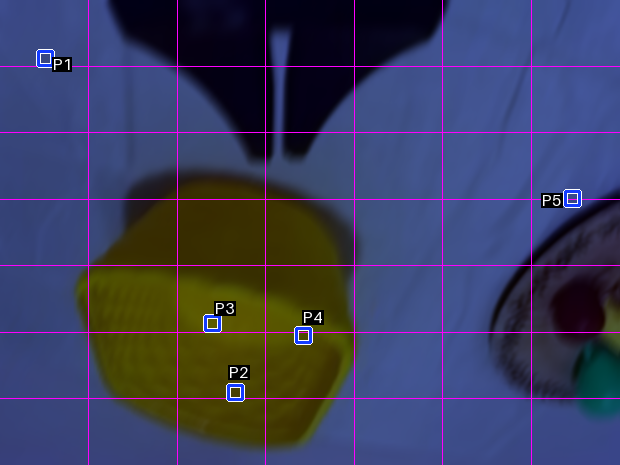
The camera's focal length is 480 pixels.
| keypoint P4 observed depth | 17 inches |
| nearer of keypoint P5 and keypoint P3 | keypoint P5 |
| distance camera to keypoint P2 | 17 inches |
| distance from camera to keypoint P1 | 11 inches |
